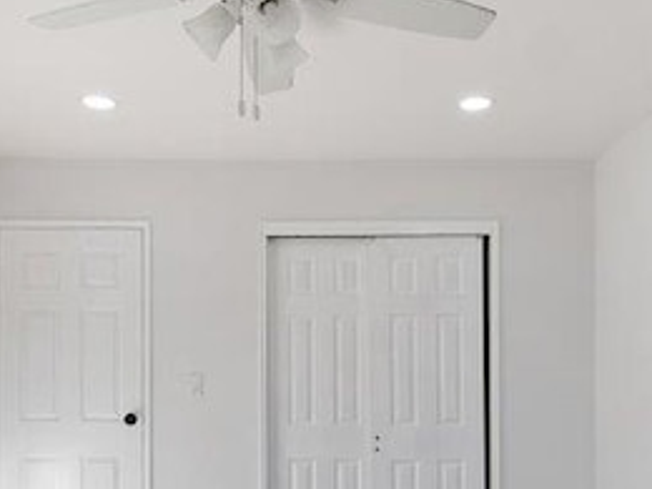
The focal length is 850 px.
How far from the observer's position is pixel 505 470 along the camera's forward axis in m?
4.46

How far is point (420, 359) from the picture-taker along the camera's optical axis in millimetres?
4653

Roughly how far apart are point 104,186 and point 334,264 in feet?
4.35

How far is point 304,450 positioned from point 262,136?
5.54ft

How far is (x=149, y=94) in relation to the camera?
3.85 m

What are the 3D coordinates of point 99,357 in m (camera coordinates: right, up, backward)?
(-1.23, -0.64, -4.77)

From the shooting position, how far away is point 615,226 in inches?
171

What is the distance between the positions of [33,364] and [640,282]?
3.23 metres

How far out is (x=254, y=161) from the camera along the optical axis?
4.86 metres

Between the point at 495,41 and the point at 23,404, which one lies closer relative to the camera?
the point at 495,41

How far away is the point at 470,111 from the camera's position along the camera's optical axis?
12.9 feet

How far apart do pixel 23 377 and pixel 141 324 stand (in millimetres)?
698

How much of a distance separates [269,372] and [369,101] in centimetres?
167

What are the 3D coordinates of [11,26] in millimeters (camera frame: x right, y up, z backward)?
(-1060, 721, -3195)

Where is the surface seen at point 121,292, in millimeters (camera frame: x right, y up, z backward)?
(-1100, -283, -4806)

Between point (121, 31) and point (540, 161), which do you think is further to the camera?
point (540, 161)

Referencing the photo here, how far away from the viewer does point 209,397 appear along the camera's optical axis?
184 inches

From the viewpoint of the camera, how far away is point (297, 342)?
15.6ft

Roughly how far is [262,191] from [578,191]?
1.75m

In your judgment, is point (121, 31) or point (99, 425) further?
point (99, 425)

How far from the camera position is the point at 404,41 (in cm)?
321
